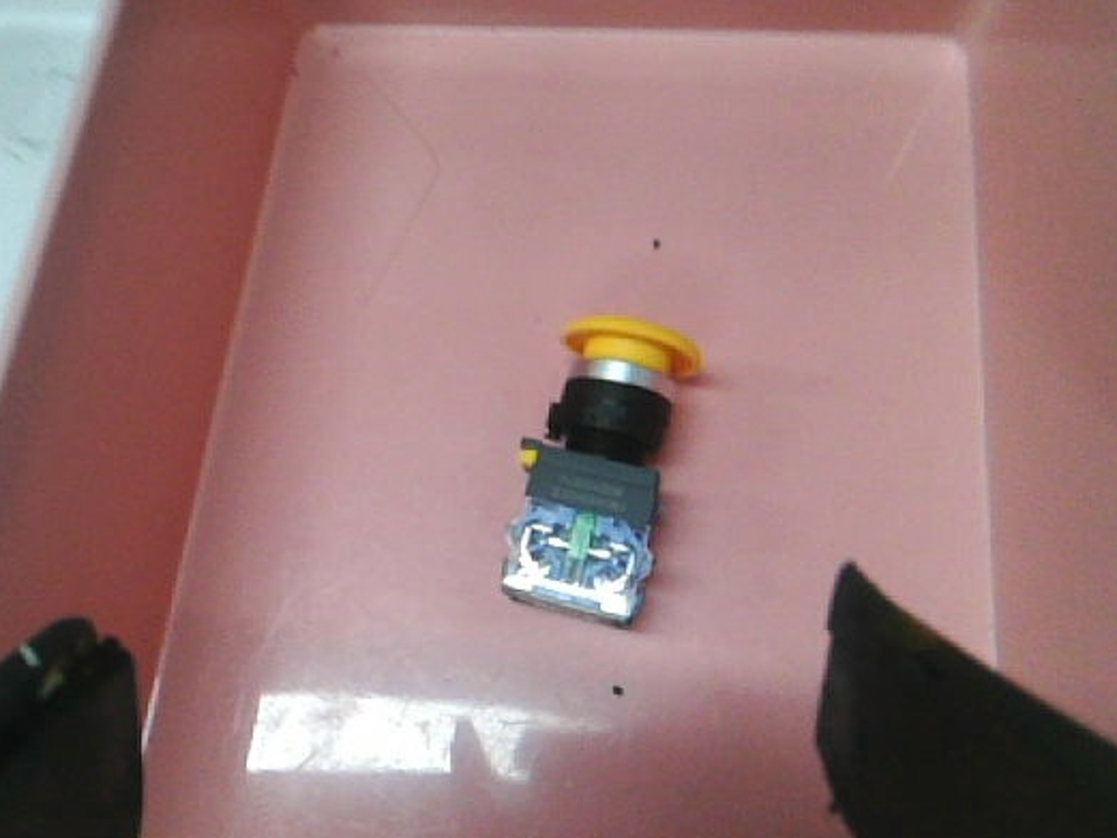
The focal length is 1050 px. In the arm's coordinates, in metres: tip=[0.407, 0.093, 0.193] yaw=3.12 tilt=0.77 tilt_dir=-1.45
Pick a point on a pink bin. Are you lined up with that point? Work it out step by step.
Pink bin: pixel (382, 146)
Going straight down, the gripper lands at: (561, 777)
Gap right in the image ≈ -0.047 m
Gap up in the image ≈ 0.192 m
Image right, in the arm's axes = (cos(yaw), sin(yaw)) = (cos(3.12), sin(3.12)) = (-1.000, 0.022)
Image up, in the arm's axes = (-sin(yaw), cos(yaw)) = (-0.022, -1.000)
Move = gap right × image right + gap up × image up = -0.047 × (-1.000, 0.022) + 0.192 × (-0.022, -1.000) = (0.043, -0.193) m
New position = tip + move = (0.407, 0.093) + (0.043, -0.193) = (0.450, -0.100) m
Length of the move = √(0.043² + (-0.193)²) = 0.198 m
Lined up (within 0.02 m)? 0.198 ≥ 0.02, so no
